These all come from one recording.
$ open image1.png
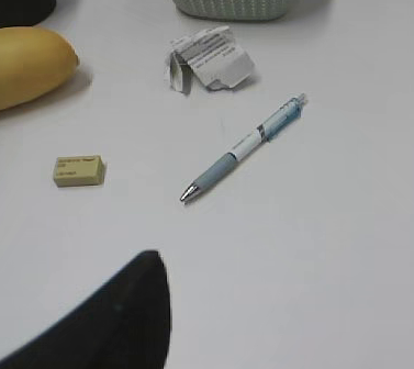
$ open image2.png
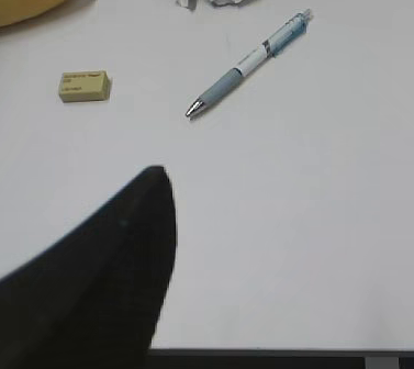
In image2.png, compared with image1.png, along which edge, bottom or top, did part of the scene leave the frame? top
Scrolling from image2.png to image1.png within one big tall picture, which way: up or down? up
